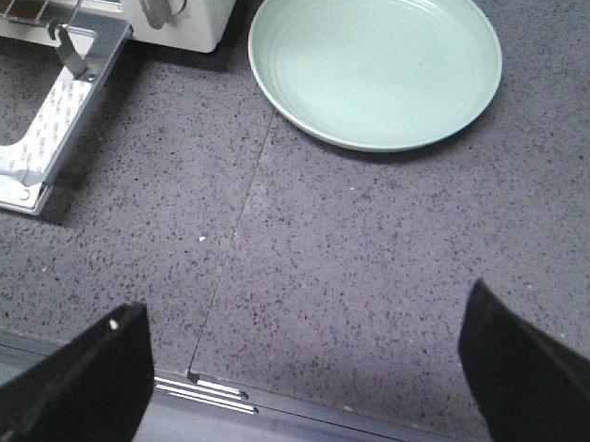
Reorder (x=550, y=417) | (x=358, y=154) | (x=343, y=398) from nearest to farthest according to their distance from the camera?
(x=550, y=417) → (x=343, y=398) → (x=358, y=154)

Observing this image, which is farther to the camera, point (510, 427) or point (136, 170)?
point (136, 170)

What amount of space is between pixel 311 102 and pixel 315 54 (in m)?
0.051

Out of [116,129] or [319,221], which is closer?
[319,221]

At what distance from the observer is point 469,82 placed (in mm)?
369

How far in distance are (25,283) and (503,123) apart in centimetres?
36.2

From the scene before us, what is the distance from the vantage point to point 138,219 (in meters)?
0.321

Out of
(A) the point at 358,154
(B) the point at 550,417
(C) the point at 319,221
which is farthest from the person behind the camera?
(A) the point at 358,154

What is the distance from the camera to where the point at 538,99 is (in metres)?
0.378

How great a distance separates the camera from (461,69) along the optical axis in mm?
378

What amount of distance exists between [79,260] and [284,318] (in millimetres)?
140

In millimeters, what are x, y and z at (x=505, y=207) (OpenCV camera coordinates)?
(150, -10, 333)

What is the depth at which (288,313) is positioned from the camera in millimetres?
295

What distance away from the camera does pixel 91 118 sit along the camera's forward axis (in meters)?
0.358

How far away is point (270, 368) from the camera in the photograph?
281 millimetres

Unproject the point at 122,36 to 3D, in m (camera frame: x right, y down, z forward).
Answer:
(-0.127, -0.137, 0.342)

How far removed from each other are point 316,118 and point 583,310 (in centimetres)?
22.4

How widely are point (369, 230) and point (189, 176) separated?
135 mm

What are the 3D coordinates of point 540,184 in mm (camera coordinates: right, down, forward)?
(180, -27, 342)

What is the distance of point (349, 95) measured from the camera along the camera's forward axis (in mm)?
370

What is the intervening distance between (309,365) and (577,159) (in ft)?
0.834

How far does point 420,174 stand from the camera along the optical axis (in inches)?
13.51
